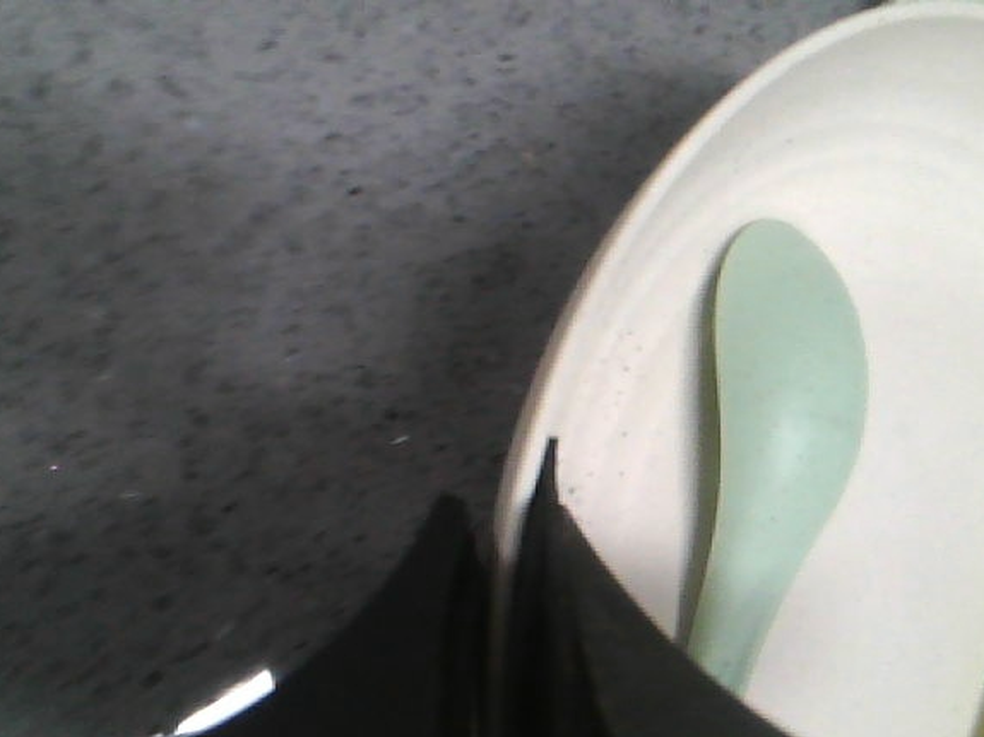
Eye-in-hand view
The scene depth at the green spoon is seventeen centimetres.
From one end to the other, the green spoon is roughly nine centimetres.
